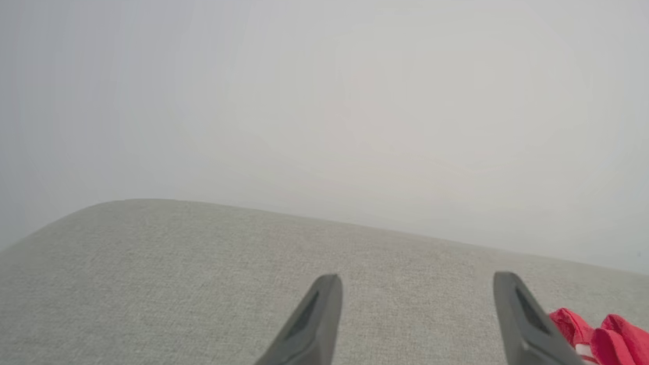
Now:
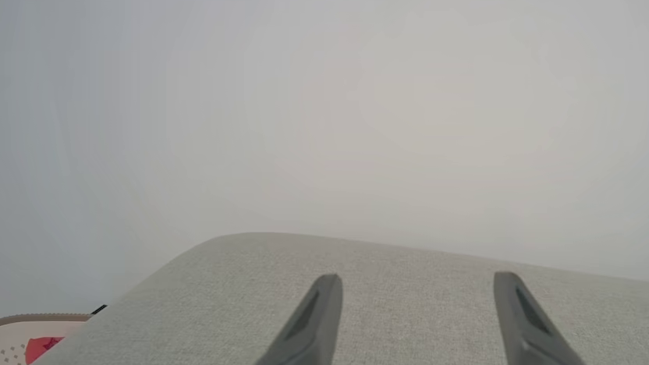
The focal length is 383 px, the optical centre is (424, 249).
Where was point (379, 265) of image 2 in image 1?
[290, 240]
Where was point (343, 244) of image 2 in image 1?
[252, 215]
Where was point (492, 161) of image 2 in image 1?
[425, 132]
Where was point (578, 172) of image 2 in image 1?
[512, 149]
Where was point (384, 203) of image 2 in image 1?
[307, 173]
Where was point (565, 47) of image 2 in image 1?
[503, 13]
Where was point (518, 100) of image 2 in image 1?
[453, 67]
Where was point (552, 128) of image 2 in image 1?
[488, 100]
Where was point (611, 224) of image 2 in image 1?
[543, 203]
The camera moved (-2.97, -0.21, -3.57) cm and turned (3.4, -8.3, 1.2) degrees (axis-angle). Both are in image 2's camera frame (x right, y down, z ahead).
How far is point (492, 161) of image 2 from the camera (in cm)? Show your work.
Same point in image 1: (425, 132)
Lens distortion: small
With the camera's turn undone = (425, 132) rotated by (-3.4, 8.3, -1.2) degrees = (478, 155)
Disparity in x = 478 - 492 = -14 px
Pixels from centre = 478 - 424 = 54 px
Depth = (focal length * move right - pixels from centre * move ahead) / disparity = (383 * (-2.97) - 54 * (-3.57)) / (-14) = (-1137.51 - (-192.78)) / (-14) = -944.73 / (-14) = 67.5 cm
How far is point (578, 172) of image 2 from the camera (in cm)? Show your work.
Same point in image 1: (512, 149)
Lens distortion: small
With the camera's turn undone = (512, 149) rotated by (-3.4, 8.3, -1.2) degrees = (569, 167)
Disparity in x = 569 - 578 = -9 px, too small to triangulate
Depth by eye ≈ 66.7 cm
